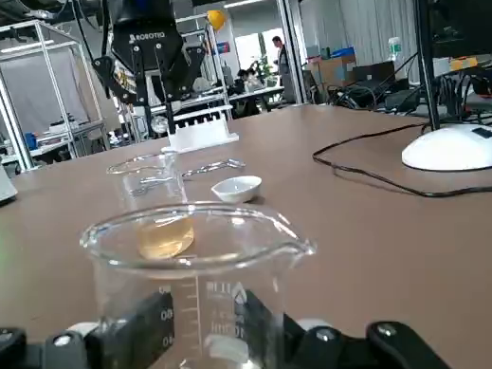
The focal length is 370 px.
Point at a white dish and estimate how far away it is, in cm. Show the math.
Pixel: (239, 190)
Edges: (211, 189), (259, 189)
Apparent span = 259 - 211 = 48 px
Actual span: about 6.4 cm
Depth = focal length * actual span / apparent span = 370 * 6.4 / 48 = 49.3 cm
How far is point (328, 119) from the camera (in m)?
1.015
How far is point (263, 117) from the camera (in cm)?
139.6
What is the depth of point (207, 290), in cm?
11.5
